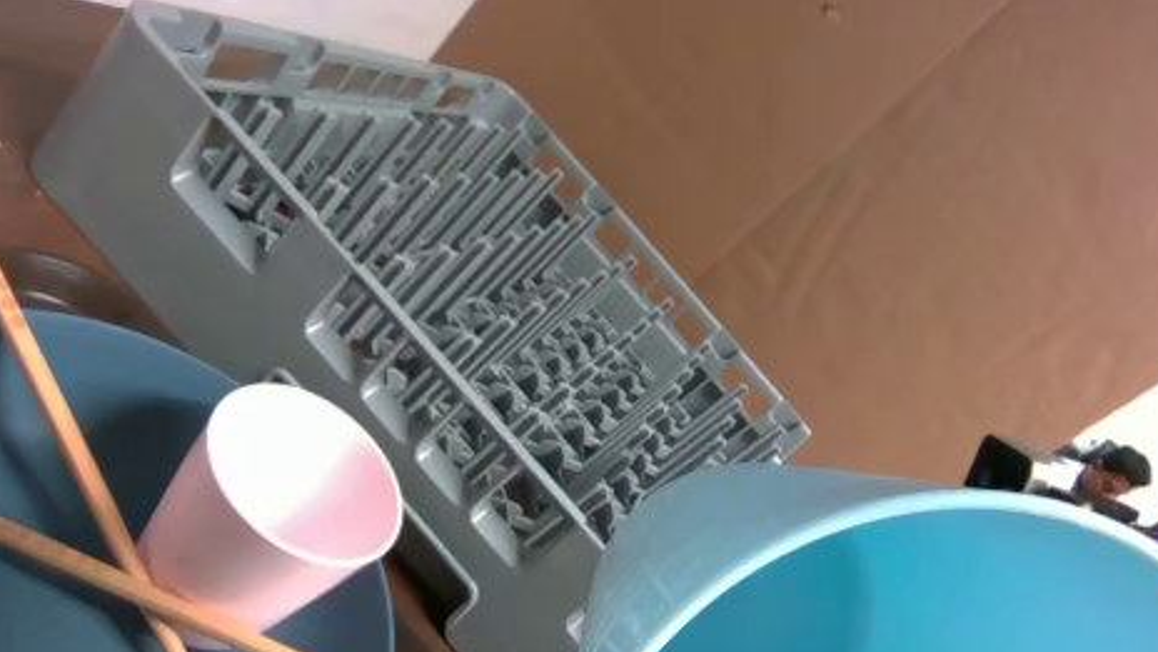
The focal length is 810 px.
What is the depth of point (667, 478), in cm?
66.5
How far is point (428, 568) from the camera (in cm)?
40.7
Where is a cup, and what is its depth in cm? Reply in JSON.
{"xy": [225, 563], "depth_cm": 26.2}
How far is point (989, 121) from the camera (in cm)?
82.8
